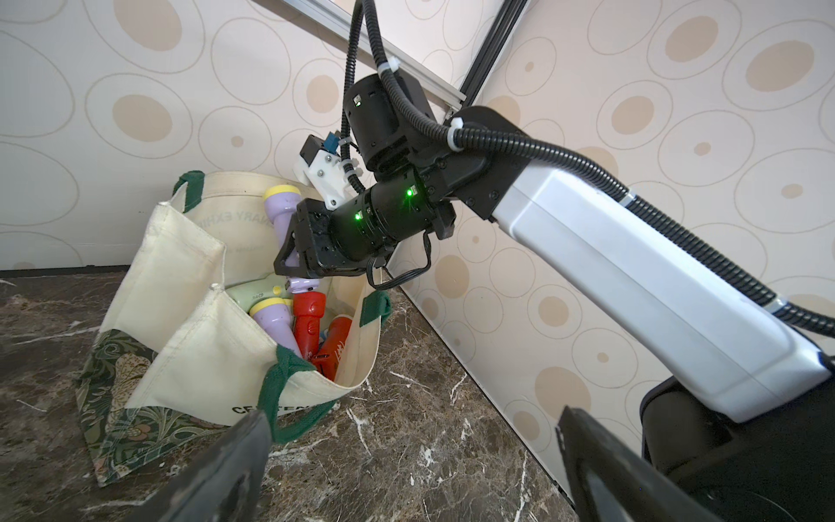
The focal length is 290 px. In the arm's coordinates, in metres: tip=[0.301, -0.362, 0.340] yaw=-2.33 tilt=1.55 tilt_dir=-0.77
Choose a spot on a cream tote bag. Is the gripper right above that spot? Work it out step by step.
Cream tote bag: at (217, 361)
Spot straight below the gripper: below the image
Offset right in the image ~ -0.098 m
Offset up in the image ~ 0.116 m
Image right, in the arm's axes = (cos(yaw), sin(yaw)) = (cos(-2.33), sin(-2.33)) = (-0.688, -0.725)
Image up, in the arm's axes = (-sin(yaw), cos(yaw)) = (0.725, -0.688)
Move = offset right * image right + offset up * image up = -0.098 * (-0.688, -0.725) + 0.116 * (0.725, -0.688) = (0.152, -0.009) m
Goal = tip + move = (0.301, -0.362) + (0.152, -0.009) = (0.453, -0.371) m
Length of the move = sqrt(0.152**2 + (-0.009)**2) = 0.152 m
Lined up (within 0.02 m)? 0.152 >= 0.02, so no
